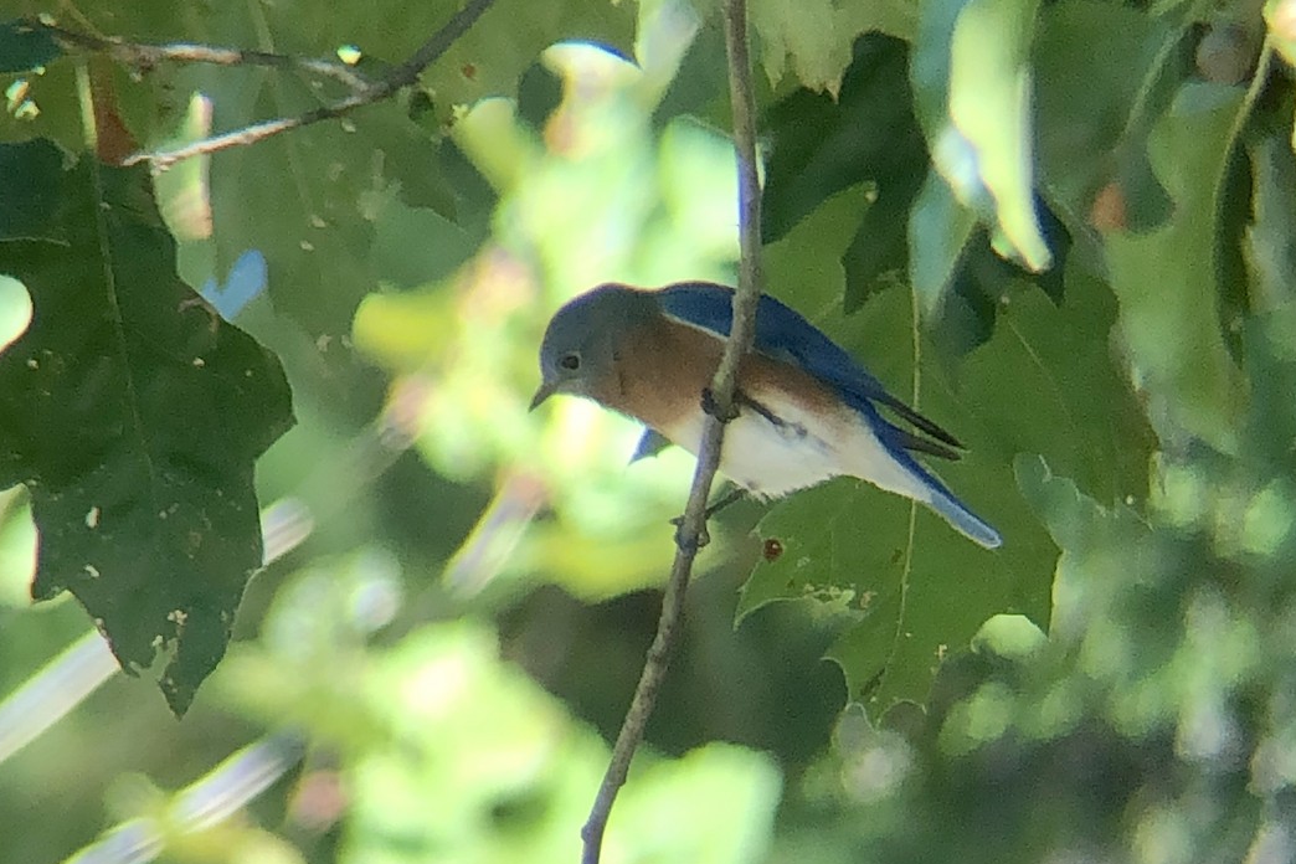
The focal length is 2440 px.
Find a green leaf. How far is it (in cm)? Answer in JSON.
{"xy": [905, 541], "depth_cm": 80.2}
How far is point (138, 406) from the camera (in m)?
0.667
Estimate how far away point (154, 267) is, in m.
0.668
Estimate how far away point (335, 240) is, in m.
0.750
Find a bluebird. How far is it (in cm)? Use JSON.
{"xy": [771, 392], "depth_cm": 84.8}
